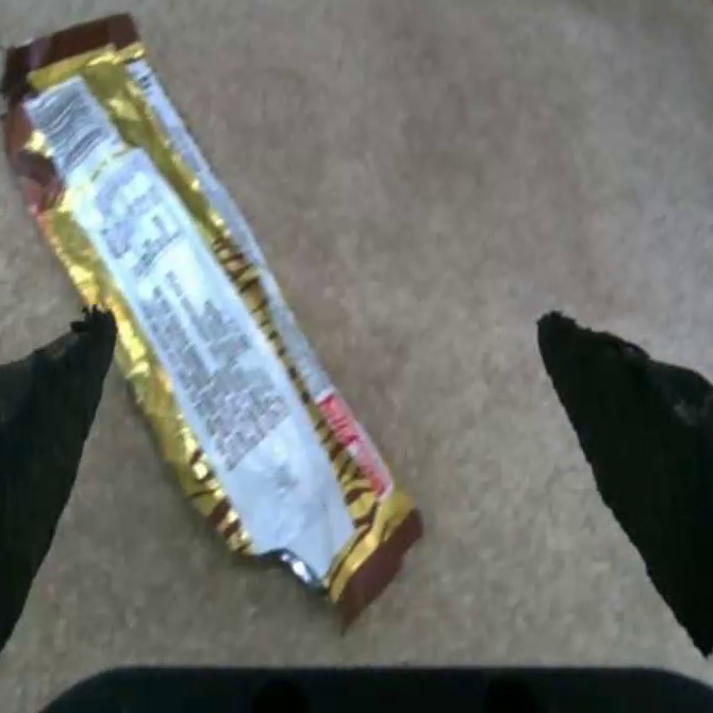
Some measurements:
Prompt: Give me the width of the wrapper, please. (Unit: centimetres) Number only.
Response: 6.3

